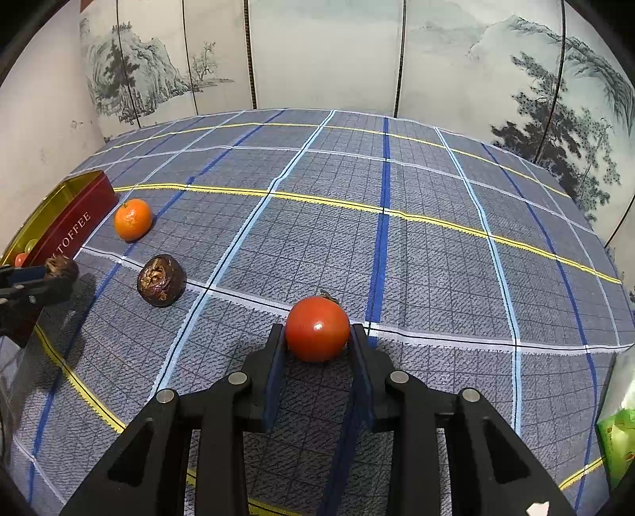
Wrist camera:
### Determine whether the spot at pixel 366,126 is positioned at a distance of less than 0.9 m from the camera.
Yes.

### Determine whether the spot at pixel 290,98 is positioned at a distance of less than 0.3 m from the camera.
No.

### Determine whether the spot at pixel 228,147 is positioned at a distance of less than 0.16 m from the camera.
No.

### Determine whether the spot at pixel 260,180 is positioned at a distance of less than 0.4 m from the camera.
Yes.

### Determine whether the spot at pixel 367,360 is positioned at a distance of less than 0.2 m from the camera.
Yes.

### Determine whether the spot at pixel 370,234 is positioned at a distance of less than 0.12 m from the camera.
No.

